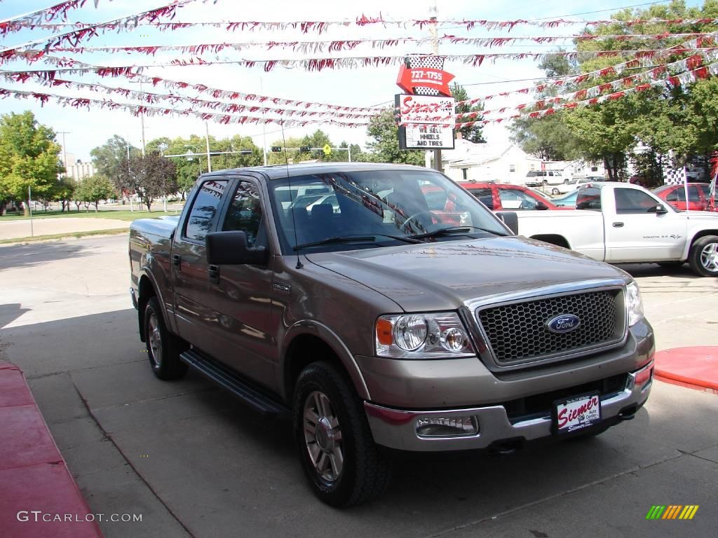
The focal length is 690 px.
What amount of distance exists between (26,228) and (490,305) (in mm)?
43525

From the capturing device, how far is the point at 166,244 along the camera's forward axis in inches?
253

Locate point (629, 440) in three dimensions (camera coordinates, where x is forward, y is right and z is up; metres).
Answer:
(4.73, 1.85, -1.17)

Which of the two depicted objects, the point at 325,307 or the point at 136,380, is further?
the point at 136,380

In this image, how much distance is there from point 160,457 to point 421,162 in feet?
131

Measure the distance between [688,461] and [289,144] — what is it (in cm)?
7081

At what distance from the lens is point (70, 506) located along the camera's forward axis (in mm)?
3498

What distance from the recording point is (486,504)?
12.8ft

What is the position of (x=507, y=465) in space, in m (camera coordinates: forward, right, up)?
(4.39, 0.94, -1.25)

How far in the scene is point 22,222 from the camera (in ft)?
170

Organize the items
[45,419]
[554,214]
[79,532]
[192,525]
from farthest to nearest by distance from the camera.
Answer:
[554,214] → [45,419] → [192,525] → [79,532]

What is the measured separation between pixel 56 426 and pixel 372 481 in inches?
125

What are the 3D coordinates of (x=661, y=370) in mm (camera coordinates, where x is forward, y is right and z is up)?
(6051, 2641, -891)

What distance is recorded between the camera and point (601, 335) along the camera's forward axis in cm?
381

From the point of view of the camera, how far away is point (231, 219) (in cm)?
533

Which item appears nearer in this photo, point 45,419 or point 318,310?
point 318,310

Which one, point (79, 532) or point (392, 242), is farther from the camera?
point (392, 242)

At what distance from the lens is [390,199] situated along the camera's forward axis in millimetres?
4898

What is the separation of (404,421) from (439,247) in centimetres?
138

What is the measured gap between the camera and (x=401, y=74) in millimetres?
17328

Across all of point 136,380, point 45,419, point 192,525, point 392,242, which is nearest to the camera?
point 192,525

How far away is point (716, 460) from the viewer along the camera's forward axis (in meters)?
4.35

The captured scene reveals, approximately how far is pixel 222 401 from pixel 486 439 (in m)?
3.33
